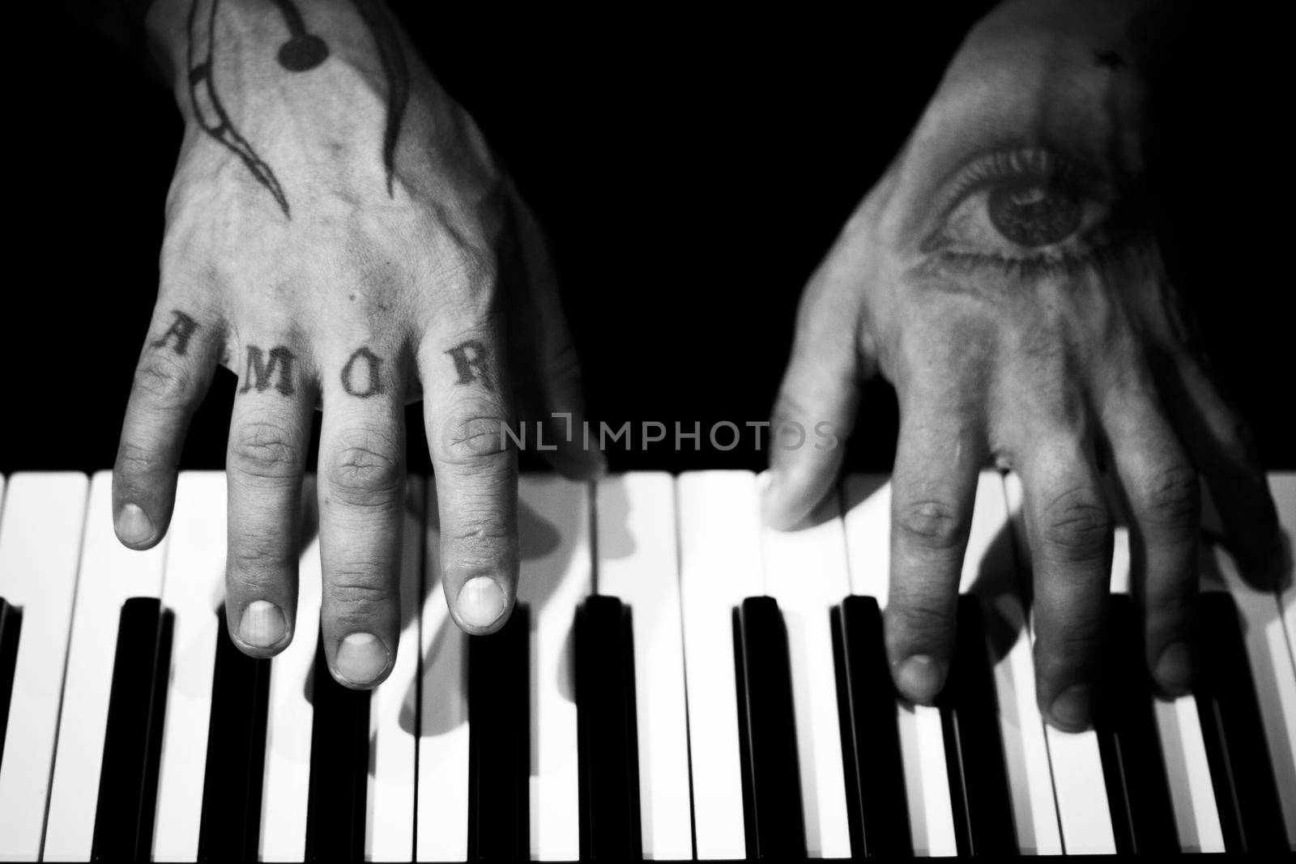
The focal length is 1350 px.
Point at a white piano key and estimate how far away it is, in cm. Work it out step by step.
Pixel: (1011, 667)
Edges: (982, 473), (1042, 854)
Size in pixels = √((1042 − 982)² + (854 − 473)²) = 386 px
True size ≈ 10.3 cm
Depth = focal length × true size / size in pixels = 1350 × 10.3 / 386 = 36.0 cm
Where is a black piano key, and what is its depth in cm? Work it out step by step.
Pixel: (1133, 740)
Edges: (1114, 595), (1146, 851)
Size in pixels = √((1146 − 1114)² + (851 − 595)²) = 258 px
True size ≈ 6.7 cm
Depth = focal length × true size / size in pixels = 1350 × 6.7 / 258 = 35.1 cm
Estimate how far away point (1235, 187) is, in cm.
49.1
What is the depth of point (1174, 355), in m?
0.38
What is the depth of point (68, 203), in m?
0.46
